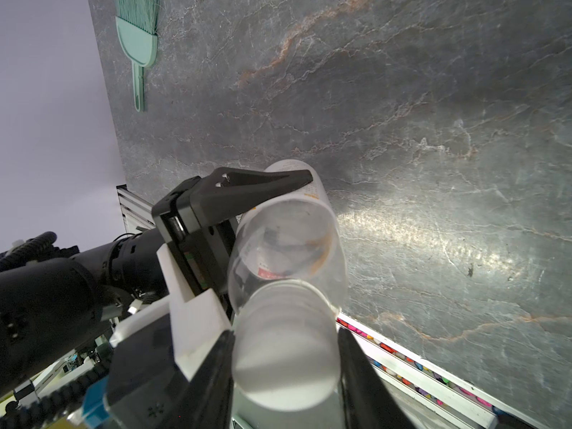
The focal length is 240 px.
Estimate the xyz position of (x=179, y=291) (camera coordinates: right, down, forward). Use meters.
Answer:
(-0.055, 0.037, 0.123)

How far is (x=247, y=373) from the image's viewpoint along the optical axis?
79mm

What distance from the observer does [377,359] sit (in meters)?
0.290

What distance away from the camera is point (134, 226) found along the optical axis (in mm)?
640

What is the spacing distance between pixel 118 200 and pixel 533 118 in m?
0.772

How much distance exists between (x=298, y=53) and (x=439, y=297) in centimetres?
25.8

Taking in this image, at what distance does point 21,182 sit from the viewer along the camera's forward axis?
489 mm

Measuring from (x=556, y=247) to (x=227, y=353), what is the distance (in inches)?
8.88

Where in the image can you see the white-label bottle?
(290, 237)

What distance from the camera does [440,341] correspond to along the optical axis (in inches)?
9.33

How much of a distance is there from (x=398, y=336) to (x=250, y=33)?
13.79 inches

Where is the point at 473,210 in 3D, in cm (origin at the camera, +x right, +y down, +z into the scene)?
(14.7, -0.3, 19.1)

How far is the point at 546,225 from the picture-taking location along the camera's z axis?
6.66 inches

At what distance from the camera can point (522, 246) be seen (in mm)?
180

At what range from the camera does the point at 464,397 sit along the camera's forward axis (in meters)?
0.240

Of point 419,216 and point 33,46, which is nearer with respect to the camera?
point 419,216

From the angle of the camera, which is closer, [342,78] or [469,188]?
[469,188]

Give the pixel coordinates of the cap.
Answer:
[284,355]

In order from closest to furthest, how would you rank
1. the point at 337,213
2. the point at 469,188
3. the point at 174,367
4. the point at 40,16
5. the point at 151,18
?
the point at 174,367, the point at 469,188, the point at 337,213, the point at 151,18, the point at 40,16
